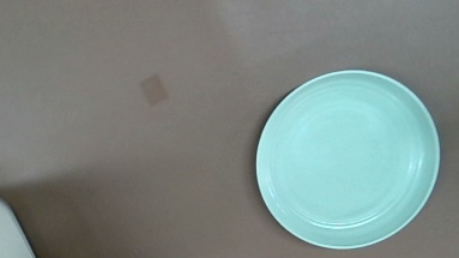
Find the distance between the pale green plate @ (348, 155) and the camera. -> The depth is 52.4 cm.
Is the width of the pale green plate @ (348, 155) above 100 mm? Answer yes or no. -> Yes
